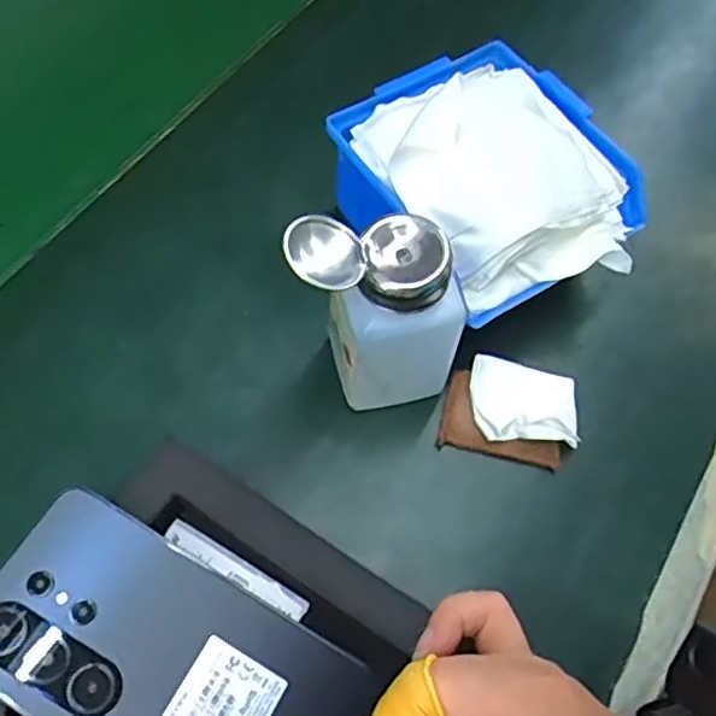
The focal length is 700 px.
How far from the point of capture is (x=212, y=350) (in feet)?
1.230

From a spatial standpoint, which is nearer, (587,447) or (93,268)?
(587,447)

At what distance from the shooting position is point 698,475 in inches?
13.80

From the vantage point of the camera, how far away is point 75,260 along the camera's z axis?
39.4 cm

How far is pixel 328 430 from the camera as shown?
353mm

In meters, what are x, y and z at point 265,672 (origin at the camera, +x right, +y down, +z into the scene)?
(-0.036, 0.123, 0.274)

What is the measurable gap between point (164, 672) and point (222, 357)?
0.524 ft

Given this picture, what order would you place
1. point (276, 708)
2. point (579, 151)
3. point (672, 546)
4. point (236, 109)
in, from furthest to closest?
point (236, 109) > point (579, 151) > point (672, 546) > point (276, 708)

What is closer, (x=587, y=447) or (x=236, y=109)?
(x=587, y=447)

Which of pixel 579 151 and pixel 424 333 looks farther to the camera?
pixel 579 151

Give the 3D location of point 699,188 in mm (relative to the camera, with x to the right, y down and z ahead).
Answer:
(236, -117, 483)

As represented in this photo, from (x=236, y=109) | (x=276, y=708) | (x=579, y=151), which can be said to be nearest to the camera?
(x=276, y=708)

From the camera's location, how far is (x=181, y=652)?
0.272 metres

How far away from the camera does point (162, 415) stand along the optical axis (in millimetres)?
350

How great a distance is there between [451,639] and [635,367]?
205mm

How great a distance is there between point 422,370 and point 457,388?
0.041m

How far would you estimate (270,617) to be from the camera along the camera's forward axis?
28.3cm

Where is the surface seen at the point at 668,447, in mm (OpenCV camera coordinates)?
(159, 46, 358)

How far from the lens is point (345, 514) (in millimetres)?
337

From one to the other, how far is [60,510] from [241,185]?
0.227 metres

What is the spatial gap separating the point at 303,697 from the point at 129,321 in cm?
21.3

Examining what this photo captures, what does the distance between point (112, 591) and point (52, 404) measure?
0.124 metres

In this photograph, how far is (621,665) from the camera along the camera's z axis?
0.310 m
